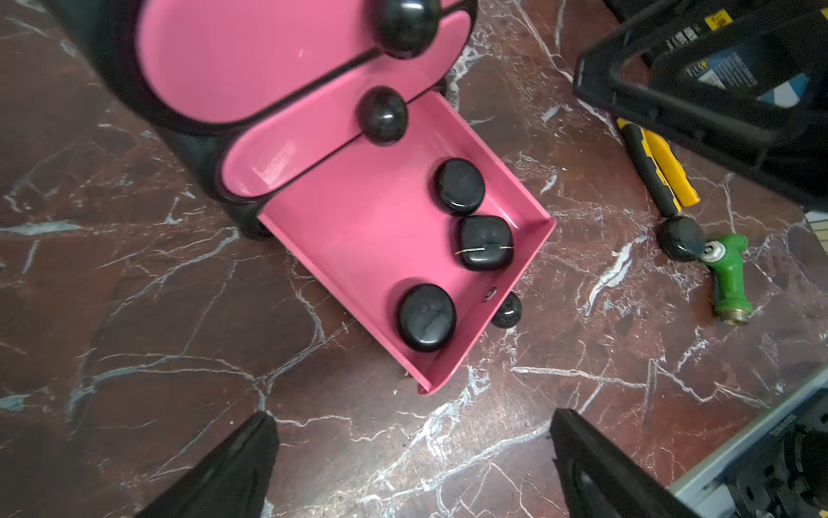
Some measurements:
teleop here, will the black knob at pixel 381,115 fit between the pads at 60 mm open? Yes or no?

yes

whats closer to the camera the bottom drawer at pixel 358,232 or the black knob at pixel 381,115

the black knob

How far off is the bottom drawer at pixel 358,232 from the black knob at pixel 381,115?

0.099 m

